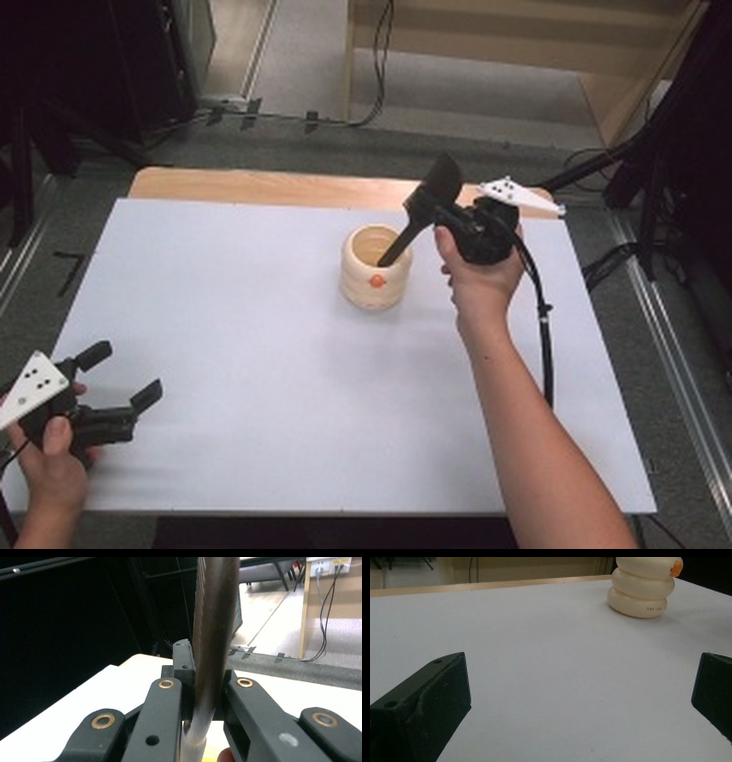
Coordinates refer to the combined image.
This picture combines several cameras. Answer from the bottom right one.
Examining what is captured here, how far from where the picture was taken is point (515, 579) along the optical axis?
162.5 cm

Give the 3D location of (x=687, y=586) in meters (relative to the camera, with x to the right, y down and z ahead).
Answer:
(0.363, -0.193, 0.586)

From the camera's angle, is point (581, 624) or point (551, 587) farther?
point (551, 587)

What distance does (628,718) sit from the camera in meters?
0.19

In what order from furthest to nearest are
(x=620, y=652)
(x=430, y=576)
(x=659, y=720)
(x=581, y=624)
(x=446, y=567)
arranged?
(x=430, y=576) → (x=446, y=567) → (x=581, y=624) → (x=620, y=652) → (x=659, y=720)

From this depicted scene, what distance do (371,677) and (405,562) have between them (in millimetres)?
3437

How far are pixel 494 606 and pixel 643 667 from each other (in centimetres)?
23.5

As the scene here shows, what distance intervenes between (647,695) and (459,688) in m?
0.19

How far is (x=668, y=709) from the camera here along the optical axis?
0.21 metres

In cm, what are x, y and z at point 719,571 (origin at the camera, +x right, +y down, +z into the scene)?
(60.3, -31.5, 78.1)

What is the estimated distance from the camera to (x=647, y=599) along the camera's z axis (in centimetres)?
35.2

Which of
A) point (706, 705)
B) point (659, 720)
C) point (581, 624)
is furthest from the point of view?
point (581, 624)

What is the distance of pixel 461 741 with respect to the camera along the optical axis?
16.1cm

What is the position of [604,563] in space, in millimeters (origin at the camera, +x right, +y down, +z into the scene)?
(464, -833, 1946)

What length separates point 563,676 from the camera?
23.1 centimetres

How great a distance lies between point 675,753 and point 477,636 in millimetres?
235

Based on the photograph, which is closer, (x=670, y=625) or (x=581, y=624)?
(x=581, y=624)

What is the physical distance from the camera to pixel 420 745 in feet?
0.20

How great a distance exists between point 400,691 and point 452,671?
0.02m

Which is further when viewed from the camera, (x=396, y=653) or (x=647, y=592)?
(x=647, y=592)

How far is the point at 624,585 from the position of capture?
35.6 cm

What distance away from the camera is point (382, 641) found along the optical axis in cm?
24.7

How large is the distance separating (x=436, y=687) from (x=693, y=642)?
360 mm
